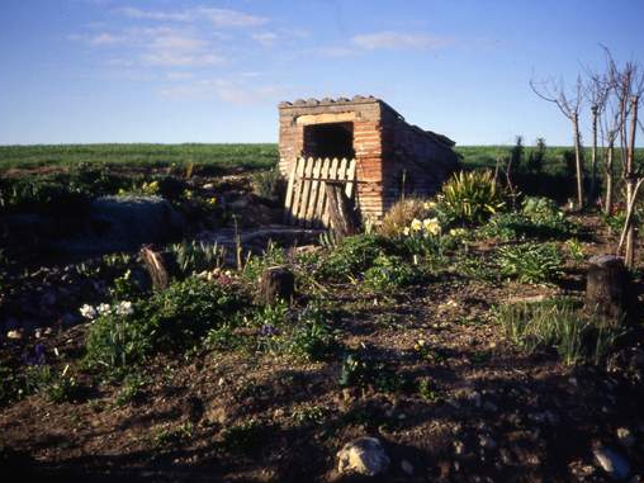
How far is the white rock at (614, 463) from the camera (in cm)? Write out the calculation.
Edges: (596, 448), (628, 478)
Actual size ≈ 25.2 cm
Size in pixels = √((628 − 596)² + (478 − 448)²) = 44 px
Focal length ≈ 520 px
Distance = focal length × actual size ÷ size in pixels = 520 × 25.2 ÷ 44 = 297.8 cm
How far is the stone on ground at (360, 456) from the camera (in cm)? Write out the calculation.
Edges: (336, 459), (390, 459)
Actual size ≈ 29.6 cm
Size in pixels = 390 − 336 = 54 px
Distance = focal length × actual size ÷ size in pixels = 520 × 29.6 ÷ 54 = 285.0 cm
